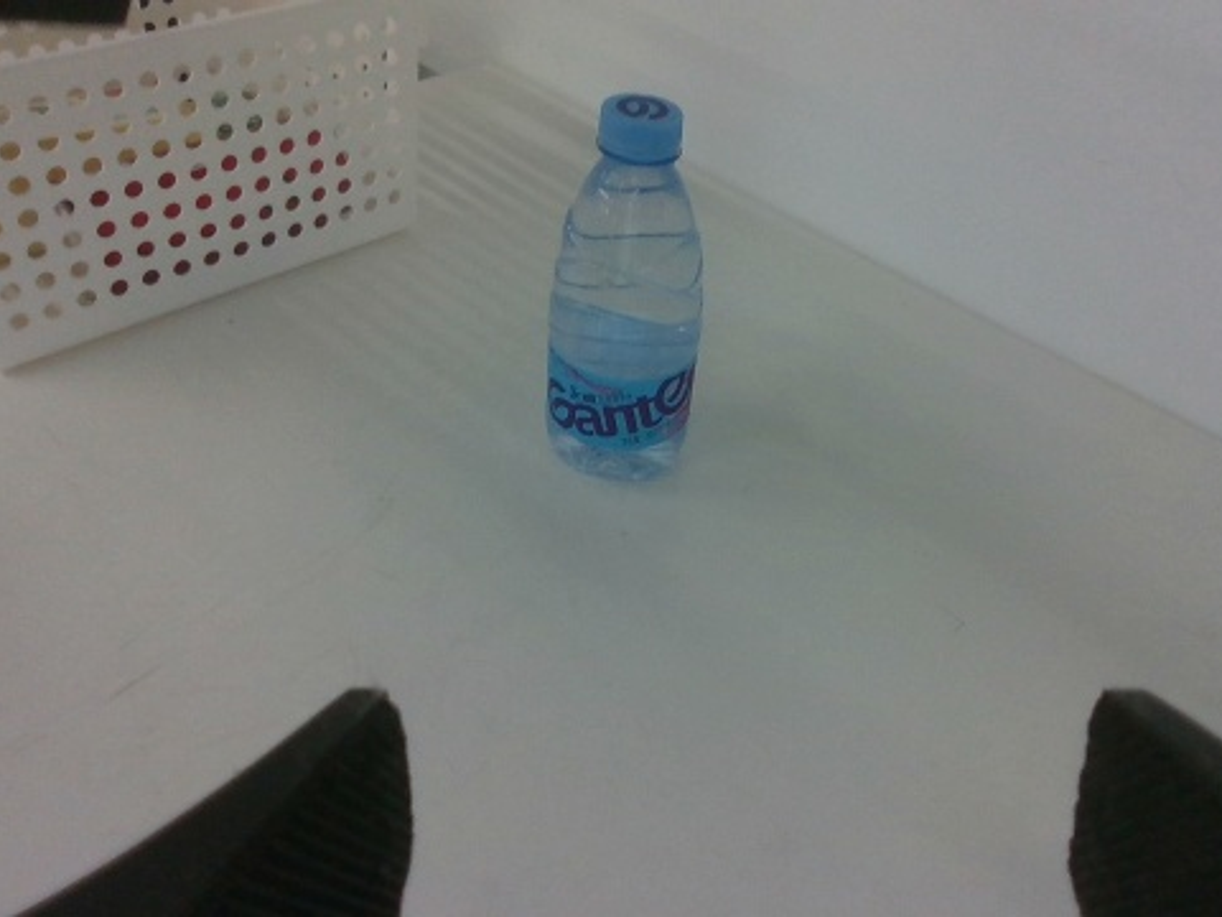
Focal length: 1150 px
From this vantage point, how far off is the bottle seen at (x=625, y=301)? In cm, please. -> 45.3
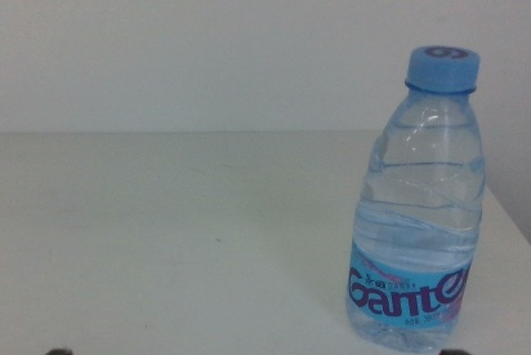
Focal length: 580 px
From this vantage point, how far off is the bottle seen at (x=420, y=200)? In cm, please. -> 29.0
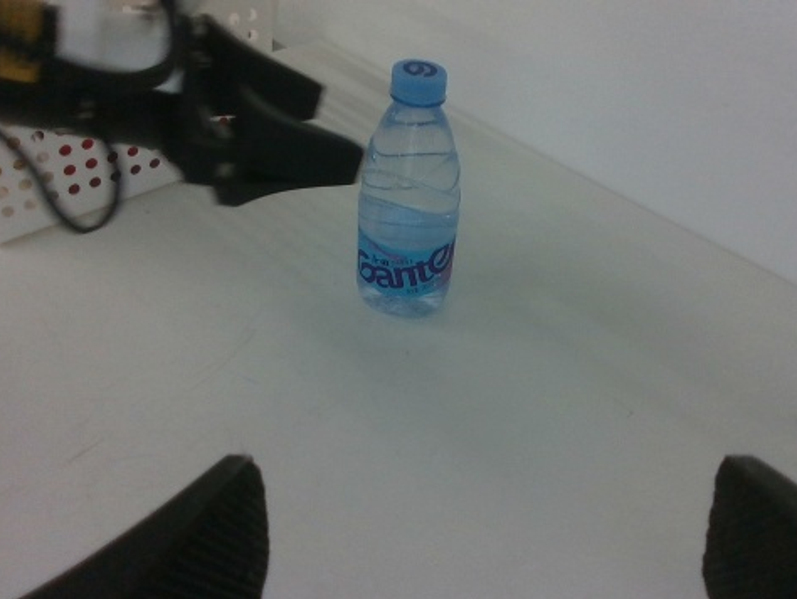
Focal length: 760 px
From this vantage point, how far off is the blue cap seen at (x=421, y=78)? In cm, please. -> 41.3
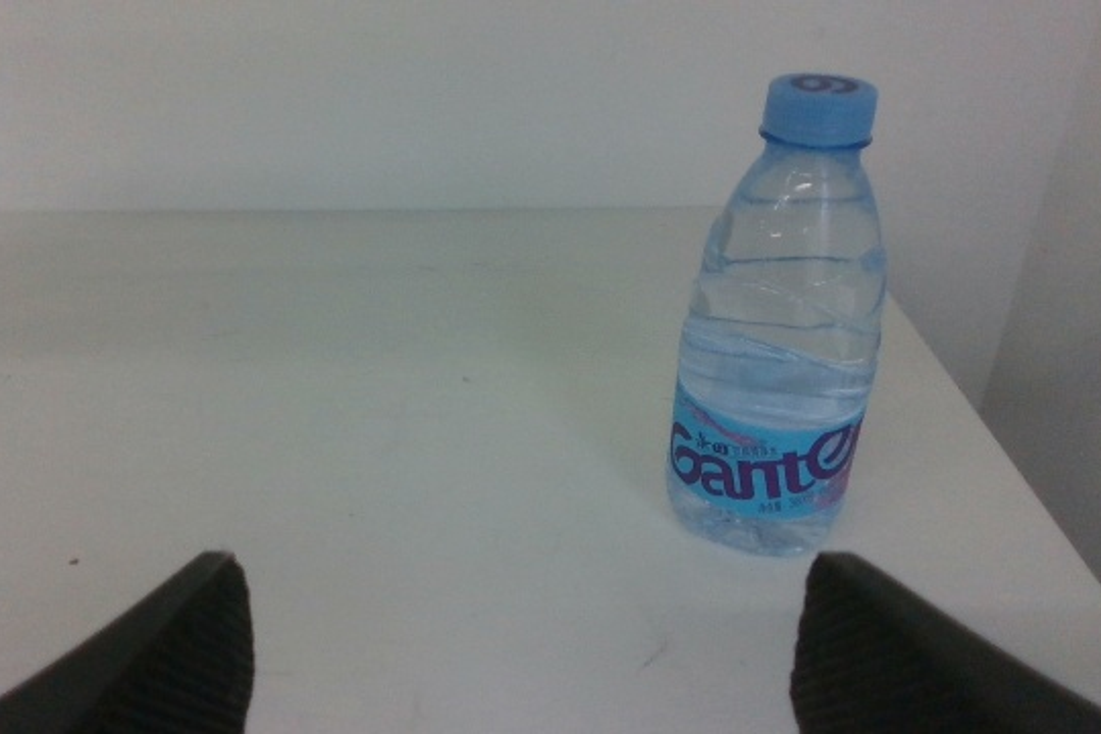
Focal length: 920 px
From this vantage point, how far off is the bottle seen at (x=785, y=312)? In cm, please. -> 29.0
